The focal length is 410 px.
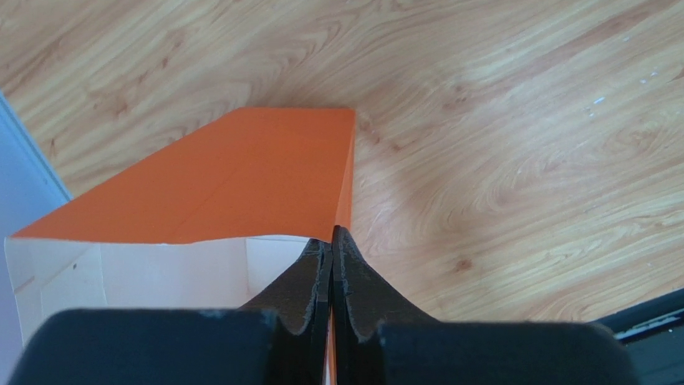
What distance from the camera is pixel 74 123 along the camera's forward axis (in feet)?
1.371

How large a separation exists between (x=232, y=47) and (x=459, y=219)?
0.917 feet

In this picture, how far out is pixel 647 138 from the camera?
37.3cm

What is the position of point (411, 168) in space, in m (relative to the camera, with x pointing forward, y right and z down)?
(0.400, 0.068, -0.023)

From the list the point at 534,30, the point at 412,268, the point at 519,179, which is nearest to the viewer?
the point at 534,30

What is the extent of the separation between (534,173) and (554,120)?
0.169ft

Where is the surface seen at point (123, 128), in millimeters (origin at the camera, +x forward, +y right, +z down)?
(415, -228, -67)

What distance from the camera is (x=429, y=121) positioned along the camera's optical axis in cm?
38.6

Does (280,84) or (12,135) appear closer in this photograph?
(280,84)

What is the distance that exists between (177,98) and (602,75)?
1.313ft

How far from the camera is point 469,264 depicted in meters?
0.423

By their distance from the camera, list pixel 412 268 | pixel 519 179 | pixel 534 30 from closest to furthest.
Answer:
pixel 534 30
pixel 519 179
pixel 412 268

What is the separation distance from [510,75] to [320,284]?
1.128 ft

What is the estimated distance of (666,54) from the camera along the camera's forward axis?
0.352 metres

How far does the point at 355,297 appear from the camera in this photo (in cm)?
8.1

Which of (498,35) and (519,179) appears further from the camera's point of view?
(519,179)

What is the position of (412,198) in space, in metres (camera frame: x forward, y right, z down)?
(0.408, 0.070, 0.006)

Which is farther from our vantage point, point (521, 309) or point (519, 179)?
point (521, 309)

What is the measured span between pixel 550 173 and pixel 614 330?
191 mm

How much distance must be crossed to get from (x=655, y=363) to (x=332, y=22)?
481 mm

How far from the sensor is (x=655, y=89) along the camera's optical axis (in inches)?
14.20

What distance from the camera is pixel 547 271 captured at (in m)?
0.417

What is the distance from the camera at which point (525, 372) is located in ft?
0.099
